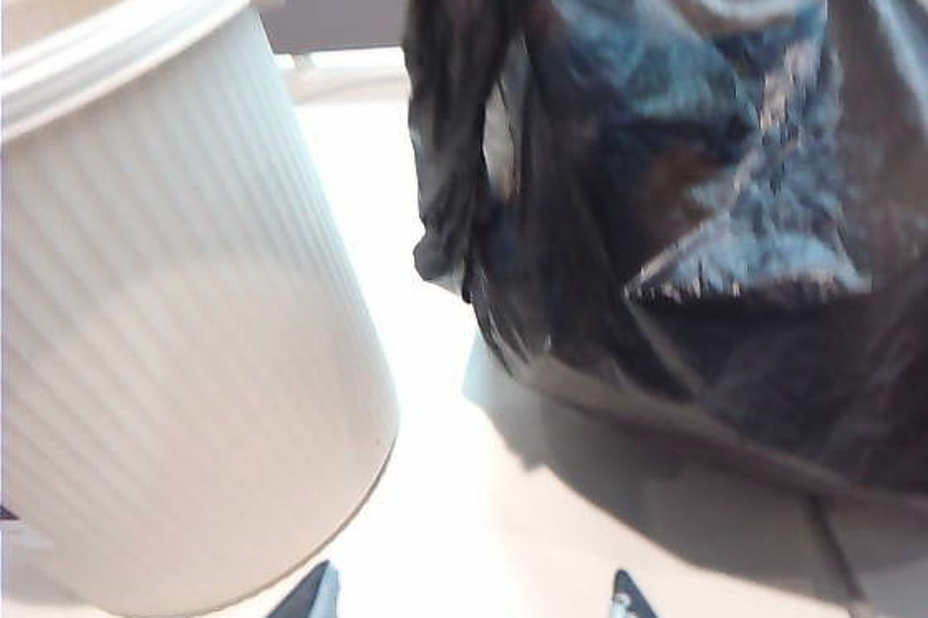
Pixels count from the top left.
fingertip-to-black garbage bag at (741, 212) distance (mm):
147
